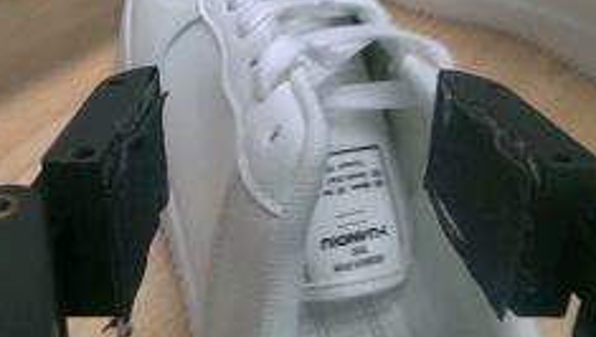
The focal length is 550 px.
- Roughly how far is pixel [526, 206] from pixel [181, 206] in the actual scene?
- I'd say 4.6 inches.
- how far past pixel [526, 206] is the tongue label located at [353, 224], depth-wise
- Estimated 3.6 inches.
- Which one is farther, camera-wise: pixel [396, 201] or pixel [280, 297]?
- Pixel [396, 201] is the farther one.
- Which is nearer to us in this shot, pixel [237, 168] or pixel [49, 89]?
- Pixel [237, 168] sits closer.
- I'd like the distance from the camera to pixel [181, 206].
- Roughly 6.9 inches.
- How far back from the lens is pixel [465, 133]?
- Roughly 3.9 inches.
